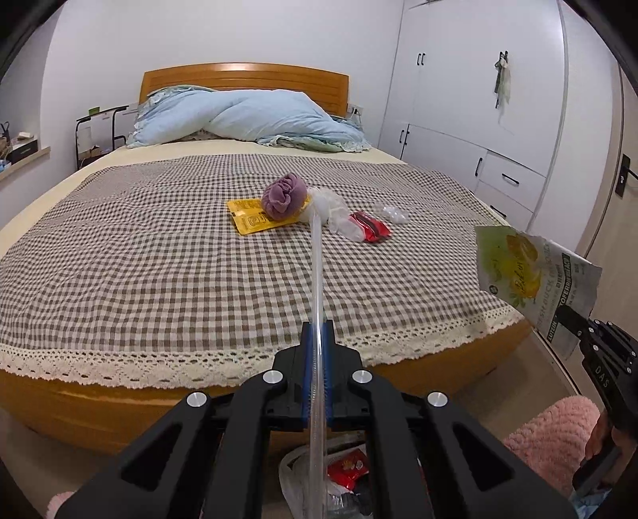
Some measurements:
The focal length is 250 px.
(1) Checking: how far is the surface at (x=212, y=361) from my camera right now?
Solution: 0.189 meters
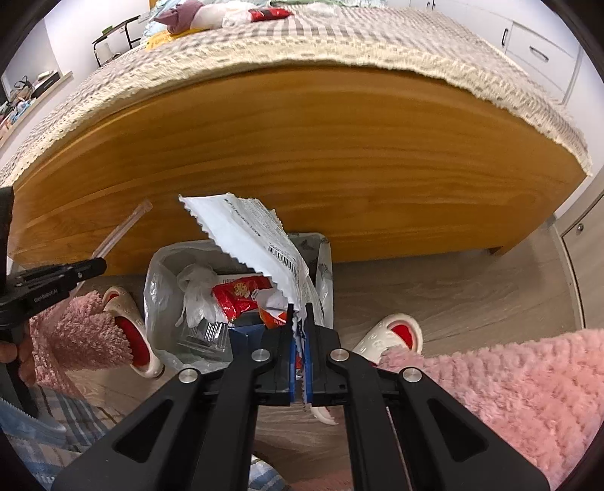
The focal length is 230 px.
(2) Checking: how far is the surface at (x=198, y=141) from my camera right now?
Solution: 0.183 meters
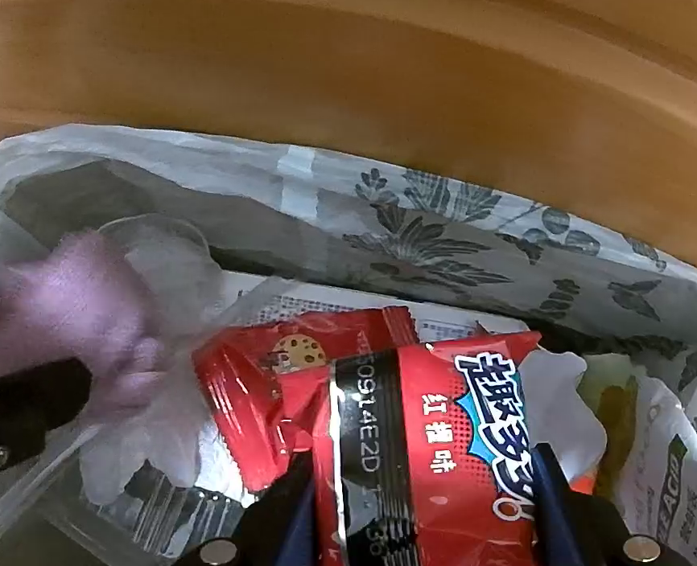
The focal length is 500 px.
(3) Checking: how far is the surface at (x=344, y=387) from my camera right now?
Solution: 0.100 meters
